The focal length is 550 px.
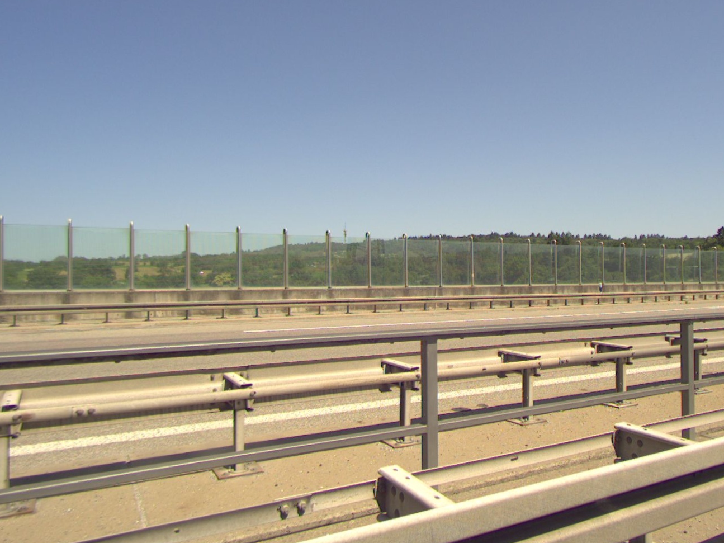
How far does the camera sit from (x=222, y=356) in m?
10.6

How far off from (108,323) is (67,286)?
272 centimetres

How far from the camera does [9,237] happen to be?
20.0 meters

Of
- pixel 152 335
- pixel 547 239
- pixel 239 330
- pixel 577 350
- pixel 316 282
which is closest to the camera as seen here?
pixel 577 350

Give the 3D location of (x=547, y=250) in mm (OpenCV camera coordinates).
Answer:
(10832, -1196, 31295)

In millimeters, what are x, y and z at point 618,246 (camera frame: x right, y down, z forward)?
(16300, -1486, 33750)

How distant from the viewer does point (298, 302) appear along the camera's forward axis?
952 inches

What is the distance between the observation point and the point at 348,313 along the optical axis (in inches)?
910

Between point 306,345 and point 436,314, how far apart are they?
1058 centimetres

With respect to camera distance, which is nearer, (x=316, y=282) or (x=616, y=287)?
(x=316, y=282)

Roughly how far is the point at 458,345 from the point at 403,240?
622 inches

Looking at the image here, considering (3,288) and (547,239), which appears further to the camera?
(547,239)

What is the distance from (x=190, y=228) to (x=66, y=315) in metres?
5.17

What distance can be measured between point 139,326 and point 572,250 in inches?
960

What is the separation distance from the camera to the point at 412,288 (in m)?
26.9

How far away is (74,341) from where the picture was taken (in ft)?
43.7

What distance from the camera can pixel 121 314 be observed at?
69.5 feet

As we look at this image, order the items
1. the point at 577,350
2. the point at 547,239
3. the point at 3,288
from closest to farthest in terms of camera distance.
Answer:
the point at 577,350
the point at 3,288
the point at 547,239

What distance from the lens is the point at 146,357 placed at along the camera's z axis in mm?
10435

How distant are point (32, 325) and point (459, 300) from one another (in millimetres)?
18146

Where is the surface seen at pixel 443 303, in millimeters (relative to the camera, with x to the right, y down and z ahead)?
(3967, 1493, 26671)

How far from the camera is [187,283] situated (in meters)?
22.5

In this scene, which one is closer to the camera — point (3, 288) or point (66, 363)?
point (66, 363)
